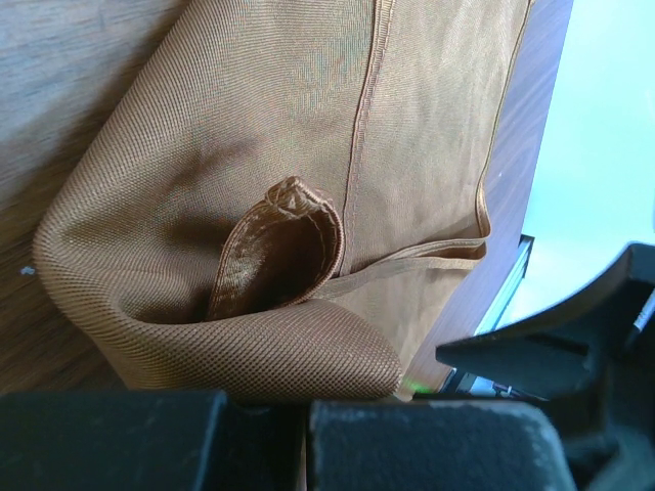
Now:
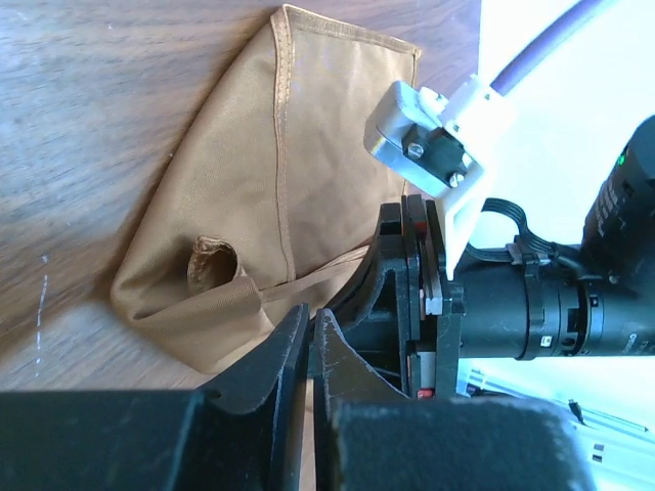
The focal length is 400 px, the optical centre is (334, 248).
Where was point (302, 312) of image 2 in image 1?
on the gripper
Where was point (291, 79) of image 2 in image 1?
out of view
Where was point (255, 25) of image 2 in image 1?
out of view
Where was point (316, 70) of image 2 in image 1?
out of view
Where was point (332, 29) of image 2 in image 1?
out of view
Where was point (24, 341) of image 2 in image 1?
out of view
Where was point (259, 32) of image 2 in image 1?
out of view
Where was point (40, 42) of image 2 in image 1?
out of view
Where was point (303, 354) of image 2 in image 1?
on the gripper
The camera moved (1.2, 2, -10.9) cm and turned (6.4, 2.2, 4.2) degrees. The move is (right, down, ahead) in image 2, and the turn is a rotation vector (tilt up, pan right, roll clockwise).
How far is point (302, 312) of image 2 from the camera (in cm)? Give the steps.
In image 1: it moves with the camera, so can't triangulate
Depth by eye: about 13.5 cm
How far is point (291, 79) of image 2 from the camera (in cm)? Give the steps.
In image 1: out of view, so can't triangulate
Depth by eye: about 22.2 cm
